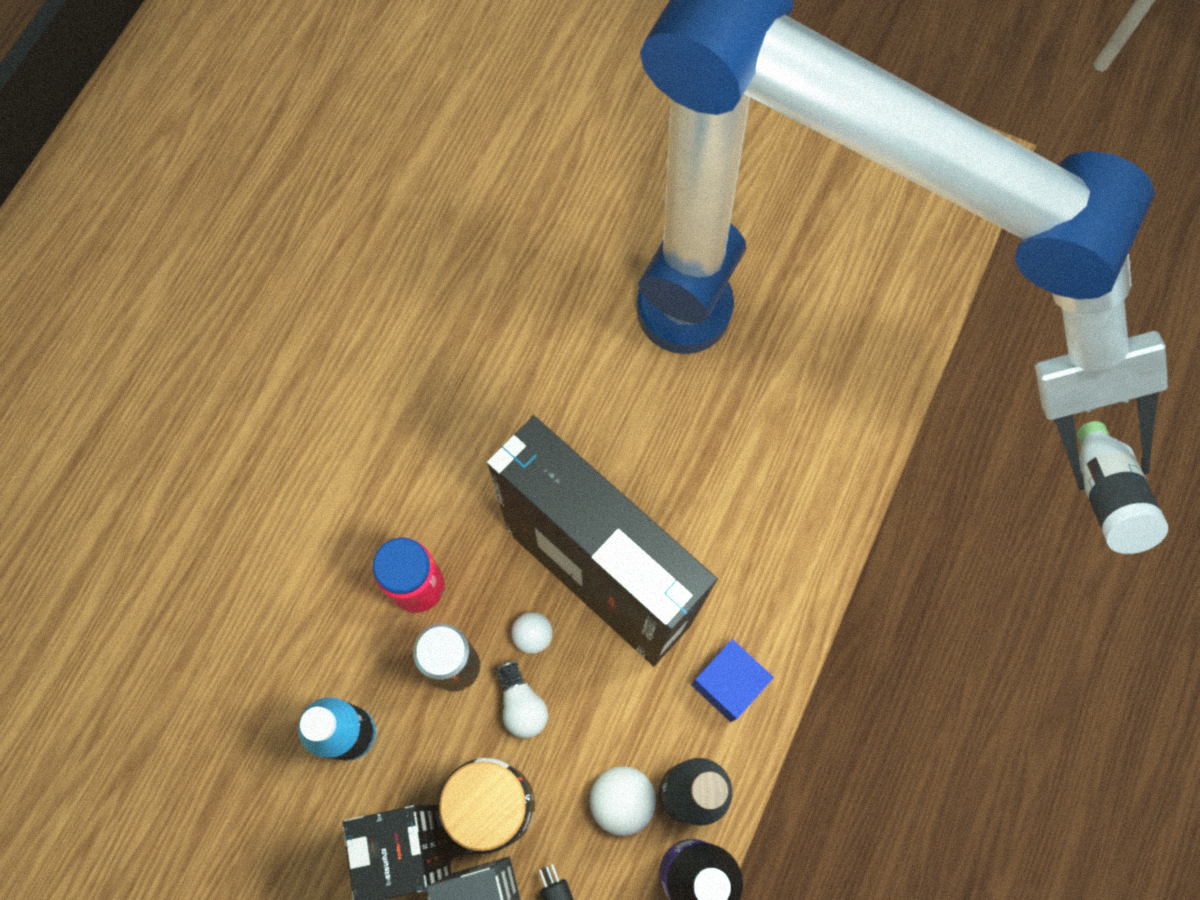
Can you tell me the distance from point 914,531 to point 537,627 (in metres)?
1.009

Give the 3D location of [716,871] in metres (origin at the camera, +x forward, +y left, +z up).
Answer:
(0.993, -0.099, -0.359)

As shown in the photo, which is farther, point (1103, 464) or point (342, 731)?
point (1103, 464)

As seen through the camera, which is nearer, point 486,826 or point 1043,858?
point 486,826

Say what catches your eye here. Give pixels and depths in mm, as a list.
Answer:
- ball (532, 632): 1204 mm

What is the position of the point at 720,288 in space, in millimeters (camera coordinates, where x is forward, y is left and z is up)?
(1222, -126, 169)

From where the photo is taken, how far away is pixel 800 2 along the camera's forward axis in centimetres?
232.3

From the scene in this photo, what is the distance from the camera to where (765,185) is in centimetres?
140.6

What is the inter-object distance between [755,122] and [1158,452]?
1.090 meters

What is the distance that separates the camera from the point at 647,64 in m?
0.878

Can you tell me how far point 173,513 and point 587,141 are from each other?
0.651m

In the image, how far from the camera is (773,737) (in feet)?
3.995

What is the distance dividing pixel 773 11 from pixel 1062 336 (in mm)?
1458

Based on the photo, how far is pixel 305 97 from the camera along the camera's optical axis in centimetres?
143.5

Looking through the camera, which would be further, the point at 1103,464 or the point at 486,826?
the point at 1103,464

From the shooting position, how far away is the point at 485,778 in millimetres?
1069

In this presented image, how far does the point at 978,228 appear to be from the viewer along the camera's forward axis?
1391 mm

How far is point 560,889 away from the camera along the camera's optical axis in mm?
1138
